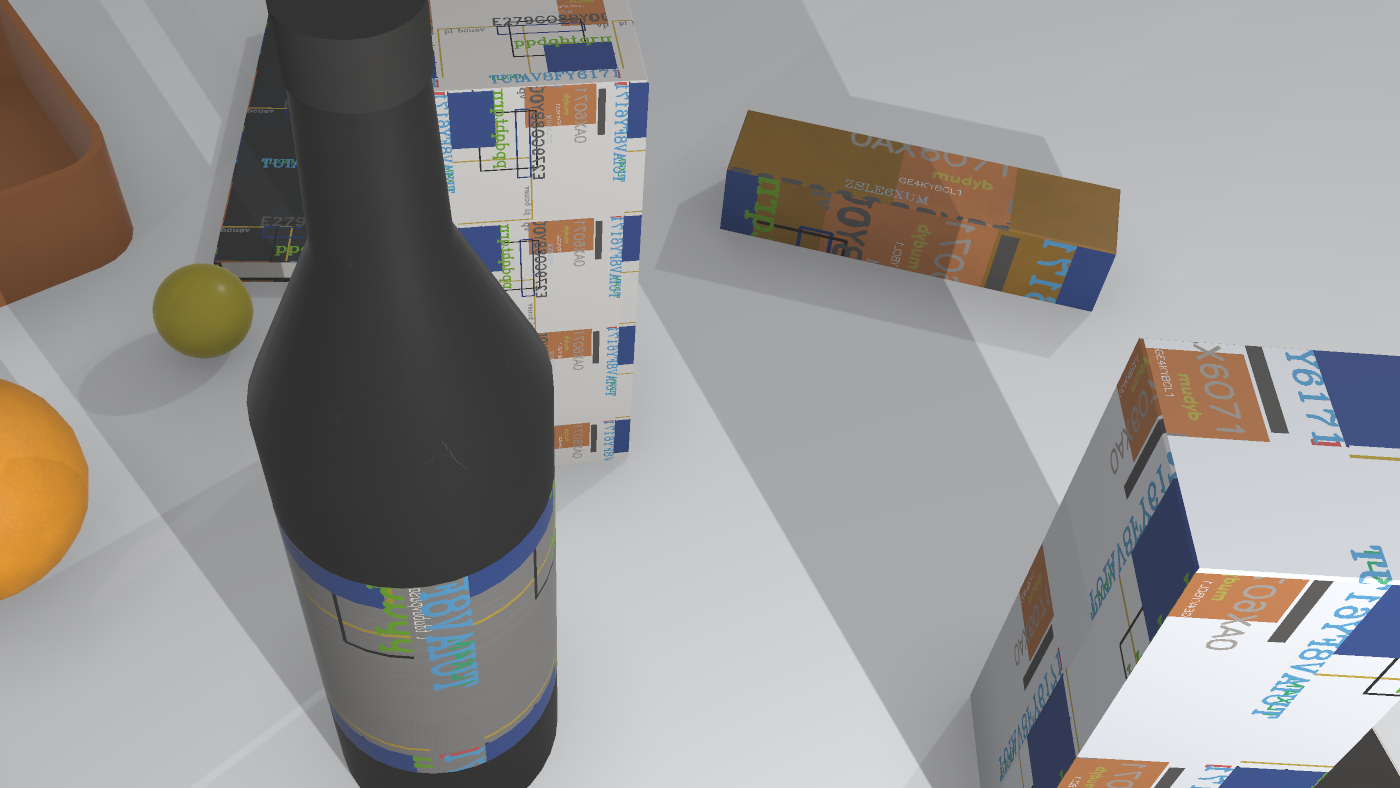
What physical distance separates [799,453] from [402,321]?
0.30 metres

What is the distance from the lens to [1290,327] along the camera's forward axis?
65.0cm

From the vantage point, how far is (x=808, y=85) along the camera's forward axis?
0.74 m

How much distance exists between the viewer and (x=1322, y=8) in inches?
32.46

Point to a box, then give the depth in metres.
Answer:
(921,210), 0.626 metres

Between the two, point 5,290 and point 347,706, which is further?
point 5,290

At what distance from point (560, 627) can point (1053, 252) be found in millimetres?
281

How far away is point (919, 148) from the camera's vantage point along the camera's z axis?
65.3 centimetres

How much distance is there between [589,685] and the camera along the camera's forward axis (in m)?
0.51

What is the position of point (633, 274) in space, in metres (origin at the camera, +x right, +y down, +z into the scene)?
(-0.023, -0.042, 0.488)

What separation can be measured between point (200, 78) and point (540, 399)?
1.486 ft

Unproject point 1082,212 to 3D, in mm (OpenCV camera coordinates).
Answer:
(175, -83, 632)

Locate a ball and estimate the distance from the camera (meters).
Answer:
(202, 310), 0.561 meters

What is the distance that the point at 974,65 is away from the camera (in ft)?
2.50

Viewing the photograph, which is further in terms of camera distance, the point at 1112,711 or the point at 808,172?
the point at 808,172

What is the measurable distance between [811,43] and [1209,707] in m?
0.49

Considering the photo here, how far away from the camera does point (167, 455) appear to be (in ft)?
1.82

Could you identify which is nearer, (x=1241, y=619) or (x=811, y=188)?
(x=1241, y=619)

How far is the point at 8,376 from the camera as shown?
576 mm
